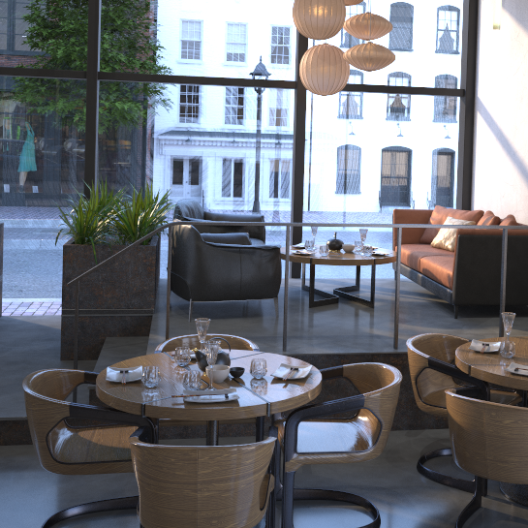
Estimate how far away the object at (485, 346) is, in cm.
499.5
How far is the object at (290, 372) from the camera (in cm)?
429.2
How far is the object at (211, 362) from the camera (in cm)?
400.2
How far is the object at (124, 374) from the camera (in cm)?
414.3
